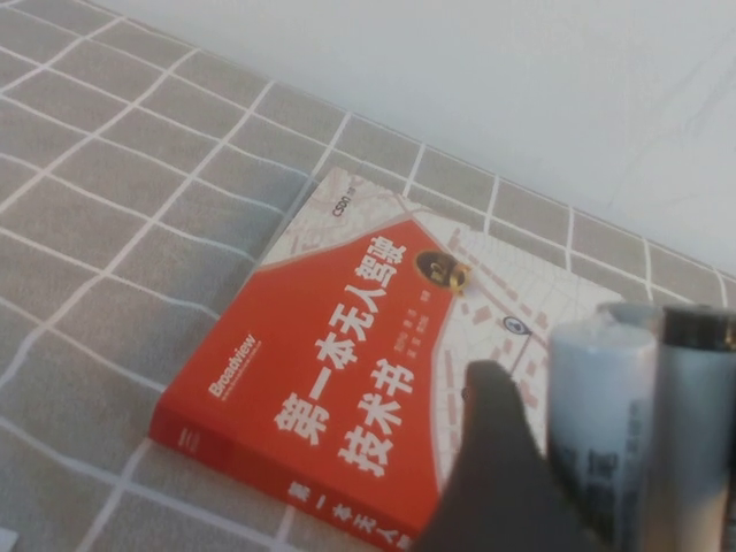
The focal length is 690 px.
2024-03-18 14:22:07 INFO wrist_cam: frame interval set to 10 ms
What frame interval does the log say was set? 10 ms
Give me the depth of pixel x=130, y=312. About 9.8 inches
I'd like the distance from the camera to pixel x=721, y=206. About 16.7 inches
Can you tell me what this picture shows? A red and white book with Chinese writing lies on a grey surface with white grid lines near a pale wall, with blurry cylindrical objects and a dark shape in the foreground.
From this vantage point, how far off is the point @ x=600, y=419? About 3.6 inches
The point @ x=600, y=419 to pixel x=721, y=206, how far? About 15.3 inches
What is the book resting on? The book is lying on a grey surface with a white grid pattern.
